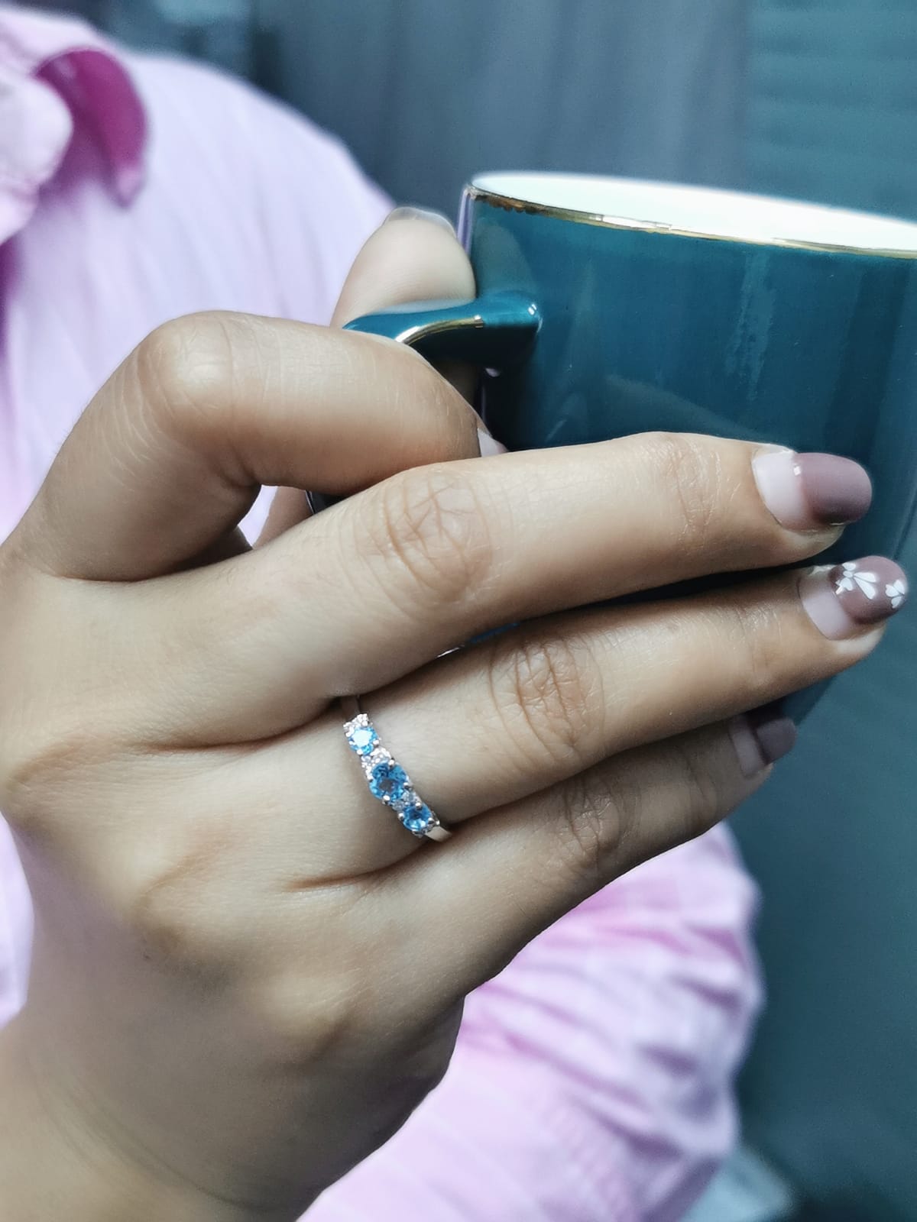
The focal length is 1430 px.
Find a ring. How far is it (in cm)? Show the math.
Pixel: (389, 776)
Endpoints: (341, 696), (433, 840)
Span in the image = √((433 - 341)² + (840 - 696)²) = 171 px
Real span ≈ 1.9 cm
Depth = focal length · real span / span in the image = 1430 · 1.9 / 171 = 15.9 cm
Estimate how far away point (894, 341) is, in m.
0.15
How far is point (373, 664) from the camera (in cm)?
15.4
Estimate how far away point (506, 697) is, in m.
0.16
